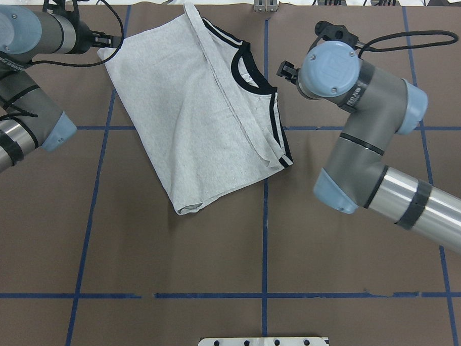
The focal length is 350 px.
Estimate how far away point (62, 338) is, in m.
0.720
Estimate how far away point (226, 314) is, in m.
0.741
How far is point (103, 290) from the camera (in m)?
0.759
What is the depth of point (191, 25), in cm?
98.2
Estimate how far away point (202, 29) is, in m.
0.969
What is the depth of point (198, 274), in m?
0.772
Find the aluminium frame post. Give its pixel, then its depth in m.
(265, 0), 0.991 m
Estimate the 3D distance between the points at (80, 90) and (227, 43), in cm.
40.8
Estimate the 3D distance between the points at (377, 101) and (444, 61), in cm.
59.3
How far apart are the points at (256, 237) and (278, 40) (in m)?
0.555
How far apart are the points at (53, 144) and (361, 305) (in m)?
0.699
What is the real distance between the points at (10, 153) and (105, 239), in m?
0.269
